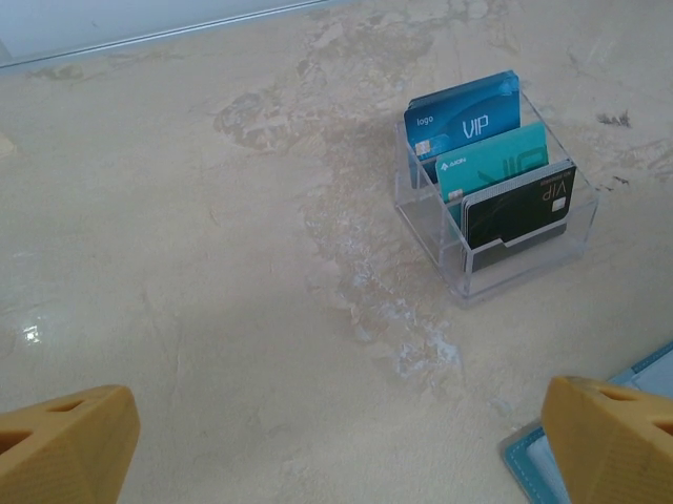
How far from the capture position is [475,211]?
25.3cm

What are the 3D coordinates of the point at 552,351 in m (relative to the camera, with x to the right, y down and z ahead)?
(0.140, 0.065, 0.259)

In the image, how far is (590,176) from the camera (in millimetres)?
335

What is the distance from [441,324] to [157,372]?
181 mm

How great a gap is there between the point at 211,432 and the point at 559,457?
197 mm

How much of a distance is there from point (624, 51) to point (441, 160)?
0.32 metres

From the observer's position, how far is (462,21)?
45.1 cm

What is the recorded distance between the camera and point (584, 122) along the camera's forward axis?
0.37 m

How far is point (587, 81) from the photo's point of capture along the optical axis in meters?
0.40

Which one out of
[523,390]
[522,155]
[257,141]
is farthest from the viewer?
[257,141]

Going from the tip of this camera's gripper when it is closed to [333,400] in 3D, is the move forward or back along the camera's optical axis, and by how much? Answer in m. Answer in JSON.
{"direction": "forward", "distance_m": 0.149}

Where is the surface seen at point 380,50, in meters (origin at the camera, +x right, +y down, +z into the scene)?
(0.049, -0.205, 0.422)

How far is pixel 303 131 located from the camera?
359 millimetres

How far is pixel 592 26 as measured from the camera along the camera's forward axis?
44.8 cm

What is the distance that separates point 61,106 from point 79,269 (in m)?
0.19

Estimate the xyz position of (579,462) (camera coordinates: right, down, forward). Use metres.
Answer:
(0.049, 0.042, 0.081)

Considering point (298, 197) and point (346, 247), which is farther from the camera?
point (298, 197)

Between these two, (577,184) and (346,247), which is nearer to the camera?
(346,247)

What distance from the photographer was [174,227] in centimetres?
30.7

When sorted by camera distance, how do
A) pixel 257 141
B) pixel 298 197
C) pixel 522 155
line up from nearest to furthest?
pixel 522 155 < pixel 298 197 < pixel 257 141

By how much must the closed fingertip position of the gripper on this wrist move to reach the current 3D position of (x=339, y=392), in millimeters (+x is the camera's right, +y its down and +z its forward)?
(3, 51, 151)

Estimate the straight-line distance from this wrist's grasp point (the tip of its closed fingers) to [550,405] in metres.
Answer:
0.05

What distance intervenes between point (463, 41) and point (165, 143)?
32.1 cm

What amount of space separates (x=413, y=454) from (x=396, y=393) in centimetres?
3.4

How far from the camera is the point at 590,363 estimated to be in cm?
25.4

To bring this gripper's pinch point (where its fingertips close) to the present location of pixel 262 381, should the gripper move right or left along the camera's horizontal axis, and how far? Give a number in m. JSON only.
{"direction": "left", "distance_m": 0.043}

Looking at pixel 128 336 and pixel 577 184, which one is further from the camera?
pixel 577 184
